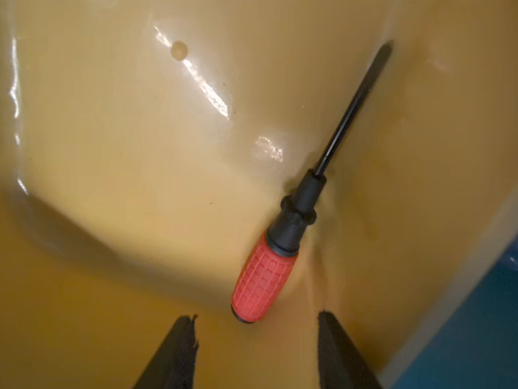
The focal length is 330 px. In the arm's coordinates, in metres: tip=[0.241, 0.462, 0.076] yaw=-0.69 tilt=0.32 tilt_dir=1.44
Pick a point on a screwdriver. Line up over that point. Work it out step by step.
Screwdriver: at (265, 279)
Where the gripper would land: (266, 272)
Error right in the picture ~ -0.001 m
Error up in the picture ~ -0.003 m
Picture right, in the arm's axes = (cos(yaw), sin(yaw)) = (cos(-0.69), sin(-0.69)) = (0.771, -0.637)
Picture up, in the arm's axes = (-sin(yaw), cos(yaw)) = (0.637, 0.771)
Move = error right * picture right + error up * picture up = -0.001 * (0.771, -0.637) + (-0.003) * (0.637, 0.771) = (-0.003, -0.002) m
Target = tip + move = (0.241, 0.462) + (-0.003, -0.002) = (0.238, 0.460) m
Length of the move = sqrt((-0.003)**2 + (-0.002)**2) = 0.004 m
Lined up already (within 0.02 m)? 0.004 < 0.02, so yes
